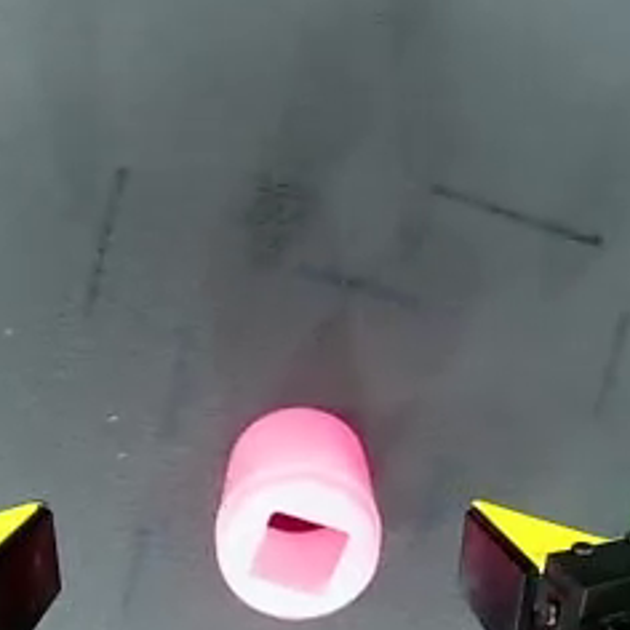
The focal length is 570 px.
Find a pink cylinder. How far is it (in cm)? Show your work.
Pixel: (284, 580)
Edges: (220, 513), (377, 513)
Size in the image = 377 - 220 = 157 px
Actual size ~ 3.4 cm
Distance = focal length * actual size / size in the image = 570 * 3.4 / 157 = 12.3 cm
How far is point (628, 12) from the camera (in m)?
0.14
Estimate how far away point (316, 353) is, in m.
0.16
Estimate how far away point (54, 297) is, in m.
0.16
